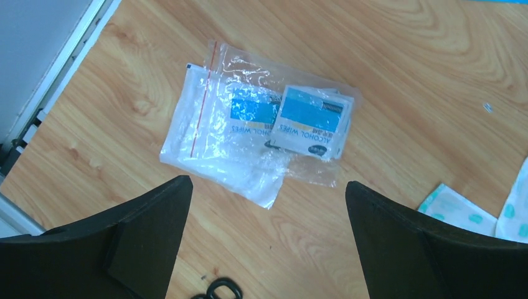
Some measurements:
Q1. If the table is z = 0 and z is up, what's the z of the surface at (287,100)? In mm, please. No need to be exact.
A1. 24 millimeters

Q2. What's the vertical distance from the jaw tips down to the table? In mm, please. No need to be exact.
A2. 88 millimeters

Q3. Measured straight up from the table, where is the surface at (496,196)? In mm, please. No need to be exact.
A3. 0 millimeters

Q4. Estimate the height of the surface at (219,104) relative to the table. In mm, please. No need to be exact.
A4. 20 millimeters

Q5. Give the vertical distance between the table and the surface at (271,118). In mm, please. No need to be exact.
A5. 22 millimeters

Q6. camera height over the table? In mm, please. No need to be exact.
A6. 231 millimeters

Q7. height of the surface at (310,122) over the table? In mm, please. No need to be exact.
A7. 22 millimeters

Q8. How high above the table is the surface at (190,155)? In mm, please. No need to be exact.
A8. 18 millimeters

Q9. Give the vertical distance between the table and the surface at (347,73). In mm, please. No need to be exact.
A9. 0 millimeters

